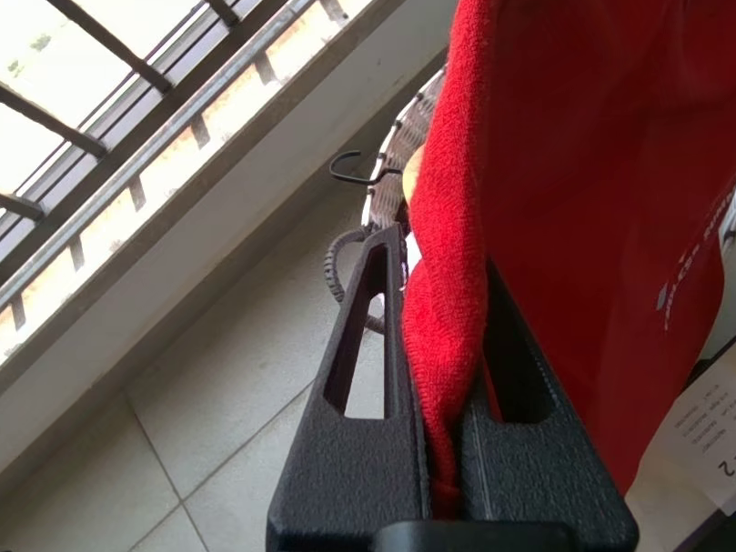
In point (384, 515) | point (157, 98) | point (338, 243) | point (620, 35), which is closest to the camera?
point (384, 515)

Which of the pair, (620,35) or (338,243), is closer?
(620,35)

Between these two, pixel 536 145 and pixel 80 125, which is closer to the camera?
pixel 536 145

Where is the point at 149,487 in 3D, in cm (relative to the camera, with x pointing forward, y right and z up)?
(104.1, -38.6, -37.5)

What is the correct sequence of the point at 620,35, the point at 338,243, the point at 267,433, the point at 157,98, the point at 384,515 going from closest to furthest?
1. the point at 384,515
2. the point at 620,35
3. the point at 338,243
4. the point at 157,98
5. the point at 267,433

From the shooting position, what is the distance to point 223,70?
825mm

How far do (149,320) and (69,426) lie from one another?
0.931ft

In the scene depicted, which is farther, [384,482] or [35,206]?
[35,206]

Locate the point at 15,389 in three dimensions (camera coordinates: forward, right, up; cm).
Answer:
(91.8, -55.1, -17.8)

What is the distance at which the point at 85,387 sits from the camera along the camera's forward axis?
1.031m

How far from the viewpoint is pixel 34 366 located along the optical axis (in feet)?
2.958

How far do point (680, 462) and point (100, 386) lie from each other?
3.039 ft

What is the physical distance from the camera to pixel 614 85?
4.99 inches

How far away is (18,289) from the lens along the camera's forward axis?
0.876 metres

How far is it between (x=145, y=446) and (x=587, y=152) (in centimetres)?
109.1

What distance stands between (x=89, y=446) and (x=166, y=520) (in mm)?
225

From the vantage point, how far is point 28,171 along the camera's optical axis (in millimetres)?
813

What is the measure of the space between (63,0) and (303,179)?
0.437 meters

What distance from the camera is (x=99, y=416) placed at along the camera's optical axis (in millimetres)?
1117

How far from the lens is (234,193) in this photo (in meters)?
0.902

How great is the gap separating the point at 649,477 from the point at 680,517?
0.136ft

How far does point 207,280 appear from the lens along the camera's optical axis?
1.026m

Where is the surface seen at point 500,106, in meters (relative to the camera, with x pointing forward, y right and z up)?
(0.109, 0.025, 0.031)
